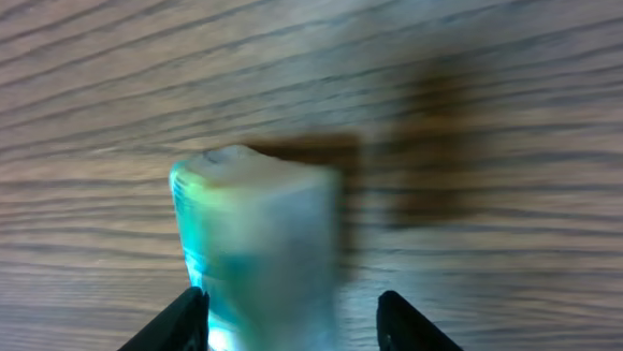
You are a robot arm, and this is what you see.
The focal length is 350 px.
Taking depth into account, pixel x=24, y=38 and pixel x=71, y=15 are twenty-four millimetres apart.
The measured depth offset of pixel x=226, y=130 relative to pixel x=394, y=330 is thirty-eight millimetres.
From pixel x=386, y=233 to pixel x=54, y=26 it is one hundred thirty-five millimetres.
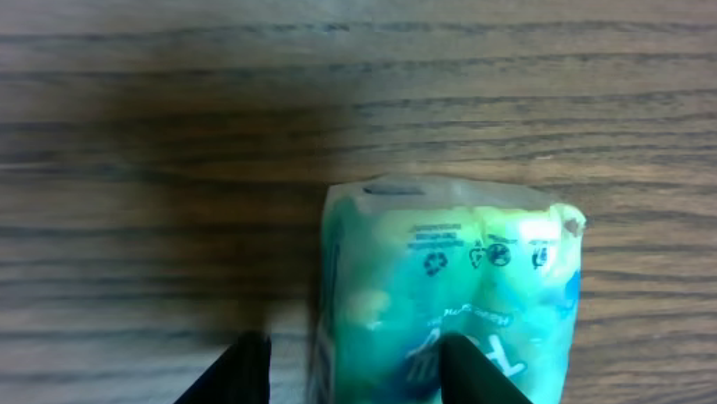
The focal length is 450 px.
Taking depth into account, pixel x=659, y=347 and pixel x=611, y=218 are forty-six millimetres apart.
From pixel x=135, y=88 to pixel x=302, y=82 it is thirty-three millimetres.
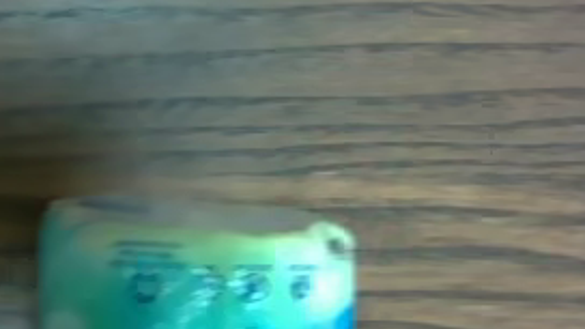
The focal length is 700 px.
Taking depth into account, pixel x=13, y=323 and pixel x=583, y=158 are one hundred twenty-two millimetres apart.
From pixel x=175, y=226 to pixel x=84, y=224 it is fourteen millimetres.
